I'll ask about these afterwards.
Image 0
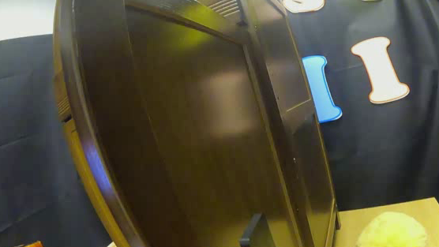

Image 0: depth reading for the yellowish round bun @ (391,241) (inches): 15
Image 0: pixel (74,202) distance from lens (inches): 44
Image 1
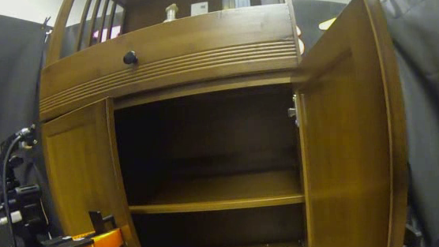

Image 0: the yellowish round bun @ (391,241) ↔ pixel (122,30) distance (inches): 23
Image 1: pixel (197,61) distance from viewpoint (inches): 18
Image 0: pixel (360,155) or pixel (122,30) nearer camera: pixel (122,30)
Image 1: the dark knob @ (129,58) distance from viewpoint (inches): 18
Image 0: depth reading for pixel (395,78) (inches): 34
